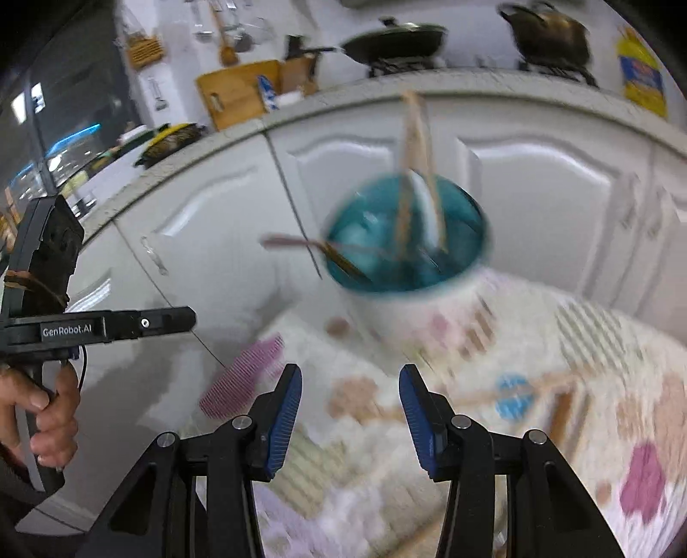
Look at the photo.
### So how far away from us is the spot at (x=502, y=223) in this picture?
445 mm

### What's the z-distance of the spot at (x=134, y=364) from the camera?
491 mm

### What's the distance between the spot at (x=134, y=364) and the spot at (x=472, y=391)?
701 mm

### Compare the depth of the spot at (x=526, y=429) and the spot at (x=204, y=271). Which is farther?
the spot at (x=204, y=271)

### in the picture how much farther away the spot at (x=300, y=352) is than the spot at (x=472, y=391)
81 mm

